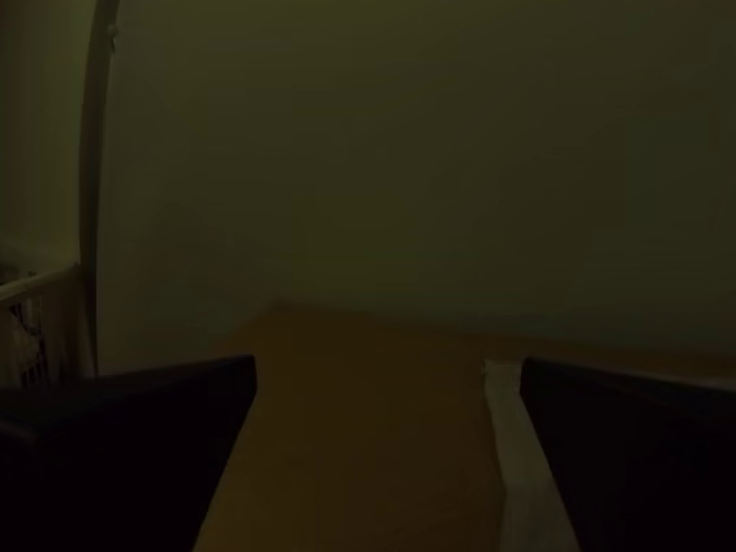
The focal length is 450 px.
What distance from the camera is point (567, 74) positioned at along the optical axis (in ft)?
1.63

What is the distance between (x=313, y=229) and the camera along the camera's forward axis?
0.61m

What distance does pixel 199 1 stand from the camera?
56.4cm

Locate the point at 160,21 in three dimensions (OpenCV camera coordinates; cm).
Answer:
(-33.9, -40.3, 58.3)

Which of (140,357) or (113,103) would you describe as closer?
(113,103)

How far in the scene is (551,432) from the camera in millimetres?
91

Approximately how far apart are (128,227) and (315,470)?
0.57m

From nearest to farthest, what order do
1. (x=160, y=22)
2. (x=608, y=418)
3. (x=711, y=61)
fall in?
(x=608, y=418) < (x=711, y=61) < (x=160, y=22)

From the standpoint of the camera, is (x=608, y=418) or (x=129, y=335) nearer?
(x=608, y=418)

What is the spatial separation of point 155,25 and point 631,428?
78.0 cm

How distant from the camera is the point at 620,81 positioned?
0.48 m

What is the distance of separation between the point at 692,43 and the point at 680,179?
20.1 cm

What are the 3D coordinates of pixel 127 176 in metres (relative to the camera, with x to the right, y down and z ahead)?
(-0.398, -0.159, 0.653)

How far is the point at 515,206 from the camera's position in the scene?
0.55 meters

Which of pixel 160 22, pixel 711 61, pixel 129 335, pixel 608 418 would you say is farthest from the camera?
pixel 129 335

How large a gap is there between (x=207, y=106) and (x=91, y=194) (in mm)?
287

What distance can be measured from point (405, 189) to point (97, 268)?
1.848ft

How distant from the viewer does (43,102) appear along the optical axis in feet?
2.13

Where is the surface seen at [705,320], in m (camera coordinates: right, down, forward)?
(0.493, 0.074, 0.525)

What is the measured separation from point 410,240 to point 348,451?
0.33 meters

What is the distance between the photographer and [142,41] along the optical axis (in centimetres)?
59.6

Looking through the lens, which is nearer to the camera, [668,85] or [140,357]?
[668,85]

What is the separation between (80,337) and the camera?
74.3 cm
